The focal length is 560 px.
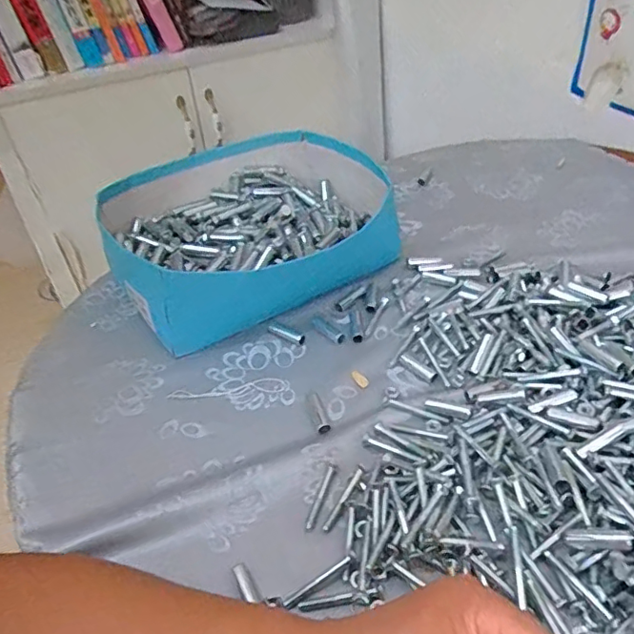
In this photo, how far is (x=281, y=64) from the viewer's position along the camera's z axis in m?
1.261

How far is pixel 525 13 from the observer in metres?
1.214

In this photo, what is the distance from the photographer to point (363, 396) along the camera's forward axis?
0.487 m

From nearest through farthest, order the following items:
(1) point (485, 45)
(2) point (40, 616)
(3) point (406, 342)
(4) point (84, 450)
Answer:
1. (2) point (40, 616)
2. (4) point (84, 450)
3. (3) point (406, 342)
4. (1) point (485, 45)

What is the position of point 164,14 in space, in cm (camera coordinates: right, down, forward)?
(-30.0, -59.6, 116.2)

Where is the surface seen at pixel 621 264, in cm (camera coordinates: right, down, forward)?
(33.7, -5.8, 60.4)

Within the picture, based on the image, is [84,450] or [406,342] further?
[406,342]

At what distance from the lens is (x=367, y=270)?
606 mm

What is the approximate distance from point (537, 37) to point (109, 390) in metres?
1.177

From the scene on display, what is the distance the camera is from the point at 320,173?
0.723 meters

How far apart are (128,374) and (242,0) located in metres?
0.992

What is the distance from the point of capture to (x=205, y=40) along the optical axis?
47.69 inches

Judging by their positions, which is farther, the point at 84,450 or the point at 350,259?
the point at 350,259

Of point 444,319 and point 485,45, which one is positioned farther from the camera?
point 485,45

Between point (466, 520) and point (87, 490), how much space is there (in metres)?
0.289

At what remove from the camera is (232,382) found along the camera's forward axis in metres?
0.513

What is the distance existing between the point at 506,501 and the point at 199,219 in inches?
17.40

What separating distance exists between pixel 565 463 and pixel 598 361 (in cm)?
10.9

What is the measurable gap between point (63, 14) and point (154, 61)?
23.9cm

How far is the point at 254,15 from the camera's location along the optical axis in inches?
50.05

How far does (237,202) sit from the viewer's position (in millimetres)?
656

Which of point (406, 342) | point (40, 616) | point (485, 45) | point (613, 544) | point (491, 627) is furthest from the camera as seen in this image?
point (485, 45)

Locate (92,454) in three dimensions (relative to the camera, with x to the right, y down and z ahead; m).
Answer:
(-0.185, 0.114, 0.467)
